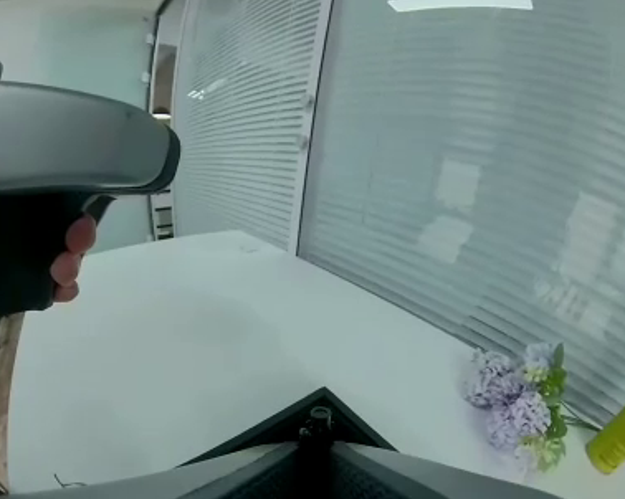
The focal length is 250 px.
For the spot at (493, 144) versus the marker located at (311, 471), the deeper object is the spot at (493, 144).
The estimated distance from the marker located at (311, 471) to the spot at (161, 428) is 19.7 cm.
The actual distance between the spot at (300, 141) and the spot at (493, 144) is close to 41.5 cm.
The spot at (161, 428) has a depth from the camera of 18.2 cm.
The depth of the spot at (412, 185) is 44.4 cm.
